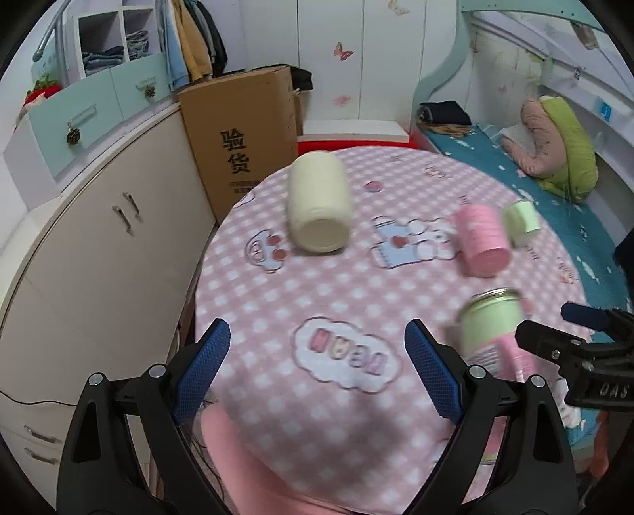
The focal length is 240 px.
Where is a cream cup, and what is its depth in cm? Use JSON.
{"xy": [319, 202], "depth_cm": 22.8}
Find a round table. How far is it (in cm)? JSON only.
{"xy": [277, 301], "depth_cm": 23.2}
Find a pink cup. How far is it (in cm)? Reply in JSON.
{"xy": [482, 240], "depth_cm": 21.3}
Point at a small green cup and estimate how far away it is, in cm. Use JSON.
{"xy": [523, 222], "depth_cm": 23.1}
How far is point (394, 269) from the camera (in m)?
0.252
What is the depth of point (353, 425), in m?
0.153
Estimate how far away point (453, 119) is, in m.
1.152
